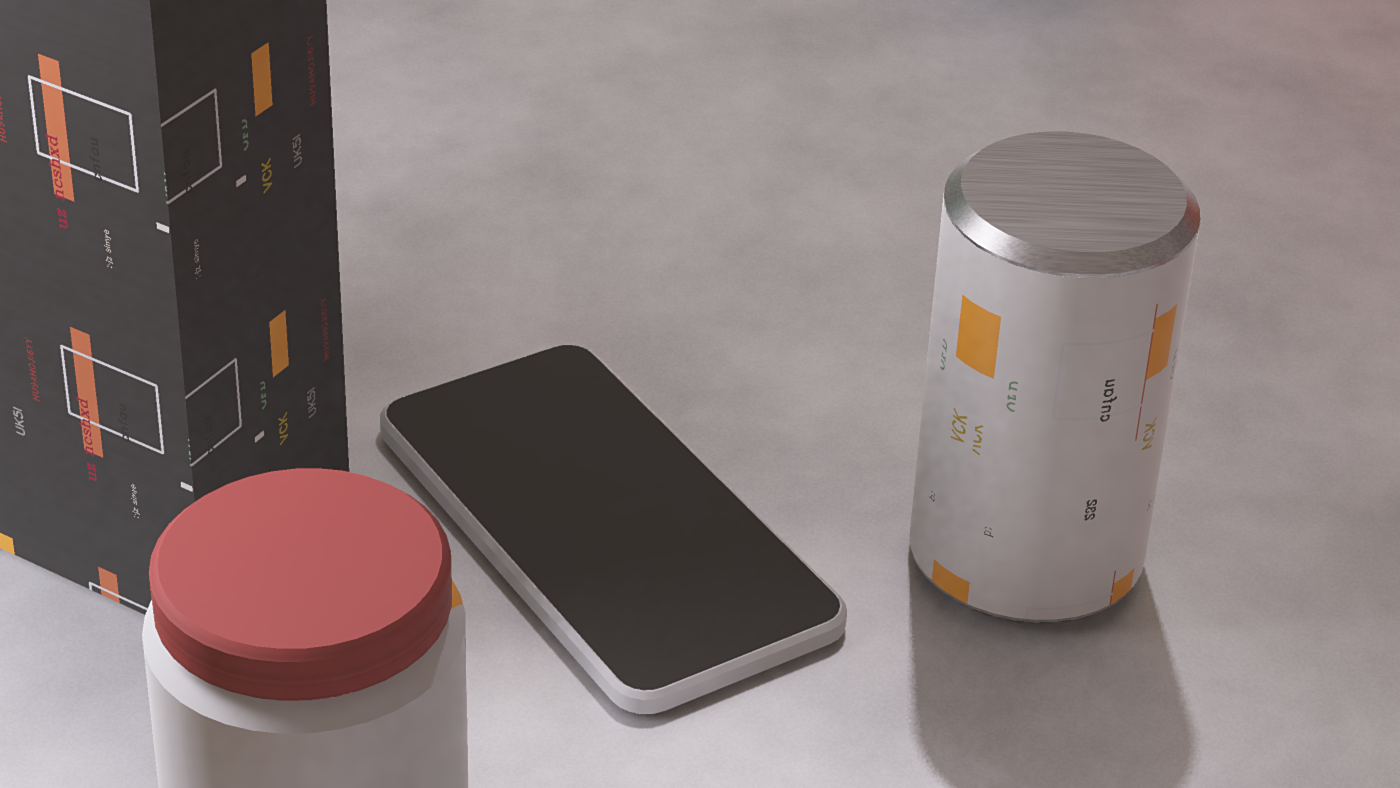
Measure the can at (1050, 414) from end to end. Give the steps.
Real size ≈ 13.3 cm
Edges: (1030, 623), (1079, 133)
Size in pixels = √((1079 − 1030)² + (623 − 133)²) = 492 px
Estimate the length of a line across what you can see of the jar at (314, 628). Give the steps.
Real size ≈ 7.2 cm
Edges: (142, 632), (465, 626)
Size in pixels = √((465 − 142)² + (632 − 626)²) = 323 px
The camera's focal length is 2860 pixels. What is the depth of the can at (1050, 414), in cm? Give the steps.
Distance = focal length × real size ÷ size in pixels = 2860 × 13.3 ÷ 492 = 77.3 cm
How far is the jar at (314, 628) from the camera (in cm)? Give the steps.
Distance = focal length × real size ÷ size in pixels = 2860 × 7.2 ÷ 323 = 63.8 cm
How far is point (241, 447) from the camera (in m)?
0.745
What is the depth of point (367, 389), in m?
0.859
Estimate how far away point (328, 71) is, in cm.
72.2
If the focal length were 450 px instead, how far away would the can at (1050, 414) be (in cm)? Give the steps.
Distance = focal length × real size ÷ size in pixels = 450 × 13.3 ÷ 492 = 12.2 cm
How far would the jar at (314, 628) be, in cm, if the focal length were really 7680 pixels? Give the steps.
Distance = focal length × real size ÷ size in pixels = 7680 × 7.2 ÷ 323 = 171.2 cm
